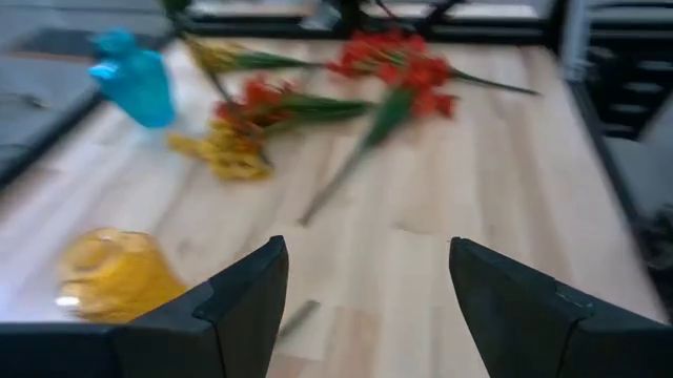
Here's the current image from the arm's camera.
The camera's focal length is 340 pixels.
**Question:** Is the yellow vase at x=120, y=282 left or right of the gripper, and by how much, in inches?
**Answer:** Close to 6.6 in to the left.

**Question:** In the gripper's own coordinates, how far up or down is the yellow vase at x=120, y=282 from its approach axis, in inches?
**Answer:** You'd move 3.5 in down.

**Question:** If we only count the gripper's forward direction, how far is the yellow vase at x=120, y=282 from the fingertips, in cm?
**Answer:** Roughly 10.8 cm.

